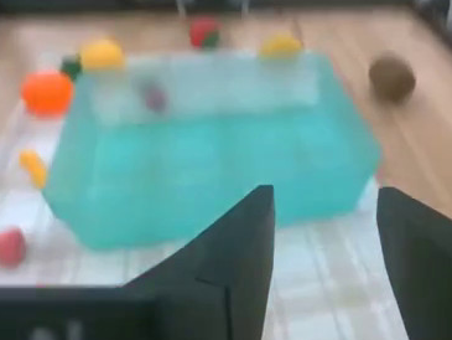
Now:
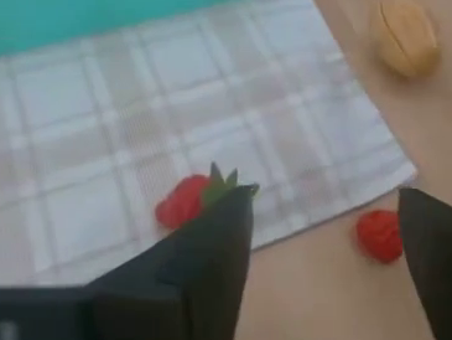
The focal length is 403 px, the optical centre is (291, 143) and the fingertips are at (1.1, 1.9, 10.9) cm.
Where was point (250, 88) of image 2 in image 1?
[341, 294]
